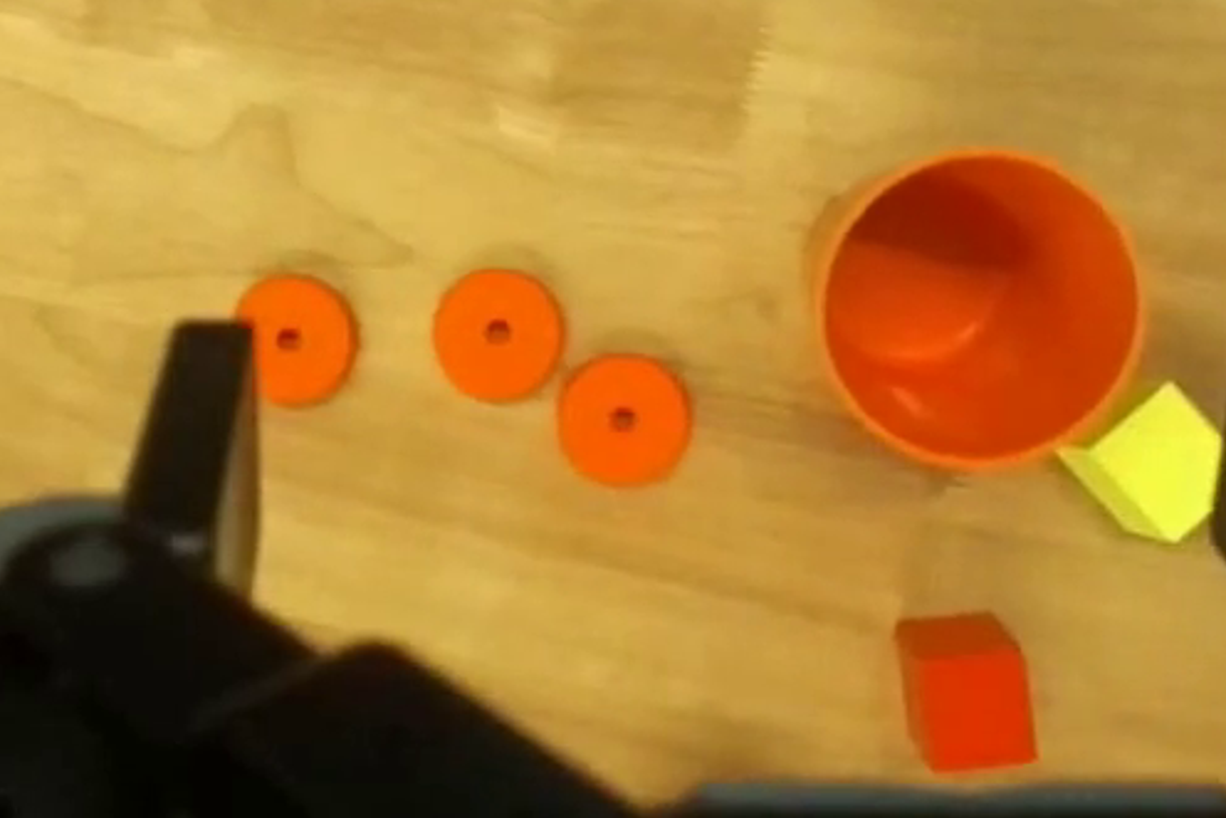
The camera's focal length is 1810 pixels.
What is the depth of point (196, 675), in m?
0.102
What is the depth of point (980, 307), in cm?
50.7
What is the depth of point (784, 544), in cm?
52.4
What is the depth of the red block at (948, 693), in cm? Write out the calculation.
Physical size ~ 3.2 cm
Edges: (906, 700), (1026, 683)
Apparent size = sqrt((1026 - 906)**2 + (700 - 683)**2) = 121 px
Depth = focal length * physical size / apparent size = 1810 * 3.2 / 121 = 47.9 cm
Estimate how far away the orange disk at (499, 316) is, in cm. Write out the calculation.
Physical size ~ 3.8 cm
Edges: (499, 270), (499, 401)
Apparent size = 401 - 270 = 131 px
Depth = focal length * physical size / apparent size = 1810 * 3.8 / 131 = 52.5 cm
